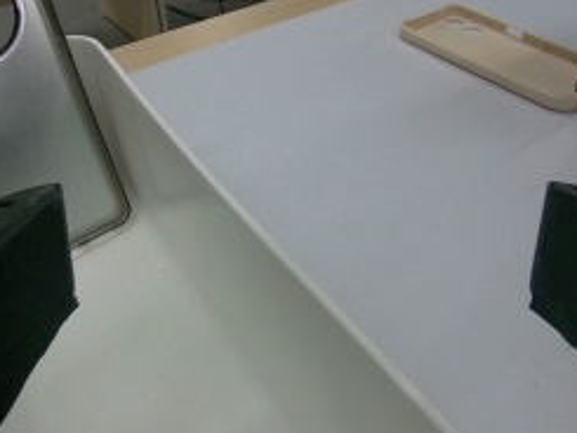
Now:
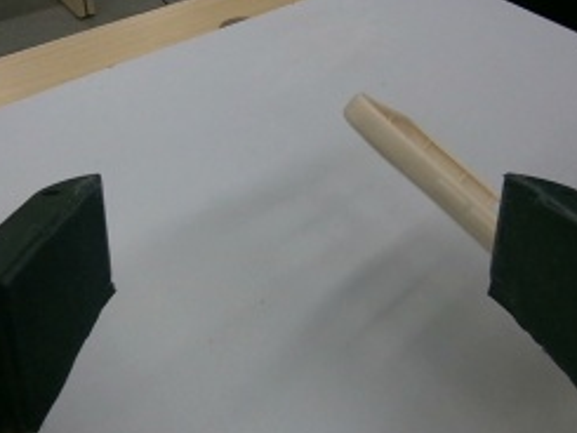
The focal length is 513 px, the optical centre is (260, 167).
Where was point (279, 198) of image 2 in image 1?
[383, 127]
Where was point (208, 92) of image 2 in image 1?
[309, 56]
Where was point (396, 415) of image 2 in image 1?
[515, 278]
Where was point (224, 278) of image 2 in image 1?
[343, 182]
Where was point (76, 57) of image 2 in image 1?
[187, 42]
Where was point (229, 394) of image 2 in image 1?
[359, 261]
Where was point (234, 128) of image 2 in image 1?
[335, 80]
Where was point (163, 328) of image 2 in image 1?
[294, 216]
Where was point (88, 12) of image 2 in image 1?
hidden
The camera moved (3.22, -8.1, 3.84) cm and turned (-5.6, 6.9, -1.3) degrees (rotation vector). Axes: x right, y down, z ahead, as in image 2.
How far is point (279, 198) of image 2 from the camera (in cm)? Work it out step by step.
Same point in image 1: (383, 127)
Lens distortion: small
With the camera's turn undone = (383, 127) rotated by (5.6, -6.9, 1.3) degrees = (322, 79)
Shift in y = 79 − 198 = -119 px
Pixels from centre = 79 − 167 = -88 px
Depth = (focal length × move down − pixels from centre × move ahead) / shift = (513 × (-8.1) − (-88) × 3.84) / (-119) = (-4155.3 − (-337.92)) / (-119) = -3817.38 / (-119) = 32.1 cm
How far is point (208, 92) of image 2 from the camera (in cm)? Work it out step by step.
Same point in image 1: (309, 56)
Lens distortion: small
With the camera's turn undone = (309, 56) rotated by (5.6, -6.9, 1.3) degrees = (251, 3)
Shift in y = 3 − 92 = -89 px
Pixels from centre = 3 − 167 = -164 px
Depth = (focal length × move down − pixels from centre × move ahead) / shift = (513 × (-8.1) − (-164) × 3.84) / (-89) = (-4155.3 − (-629.76)) / (-89) = -3525.54 / (-89) = 39.6 cm
